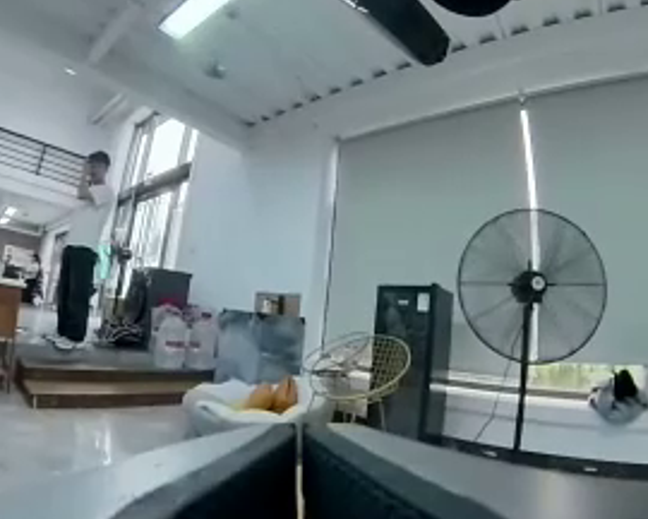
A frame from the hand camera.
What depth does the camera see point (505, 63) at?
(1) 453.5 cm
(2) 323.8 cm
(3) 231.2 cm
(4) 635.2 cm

(3) 231.2 cm

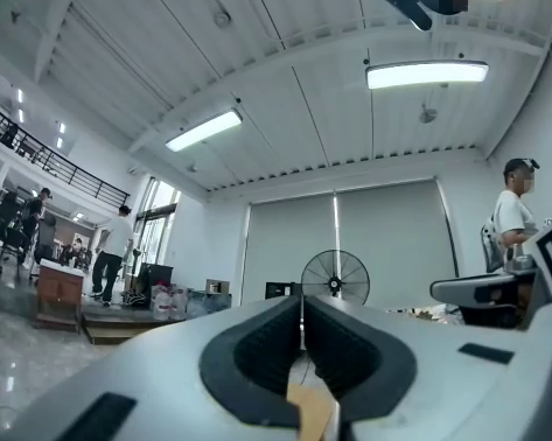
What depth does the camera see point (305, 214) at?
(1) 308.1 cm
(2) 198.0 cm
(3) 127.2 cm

(1) 308.1 cm

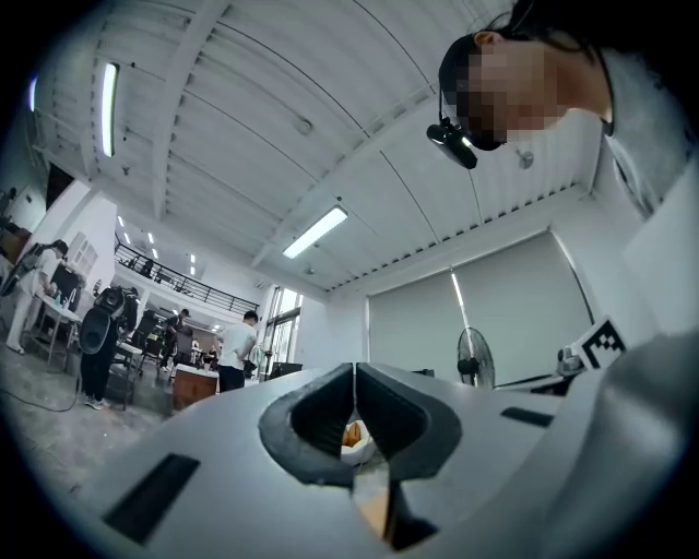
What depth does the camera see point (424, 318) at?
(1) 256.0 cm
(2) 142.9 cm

(1) 256.0 cm

